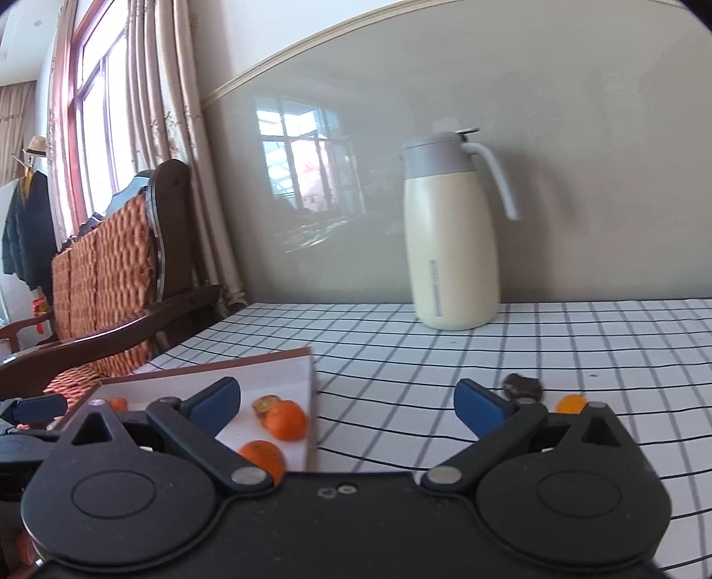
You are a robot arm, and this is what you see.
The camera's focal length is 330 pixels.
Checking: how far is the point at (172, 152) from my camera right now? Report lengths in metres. ~0.735 metres
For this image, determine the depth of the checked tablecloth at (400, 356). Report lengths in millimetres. ~422 millimetres
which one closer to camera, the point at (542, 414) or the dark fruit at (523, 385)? the point at (542, 414)
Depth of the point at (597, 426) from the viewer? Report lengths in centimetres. ~6.7 centimetres
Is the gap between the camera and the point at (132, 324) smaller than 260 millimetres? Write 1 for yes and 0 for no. 0
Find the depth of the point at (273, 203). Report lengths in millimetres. ~713 millimetres
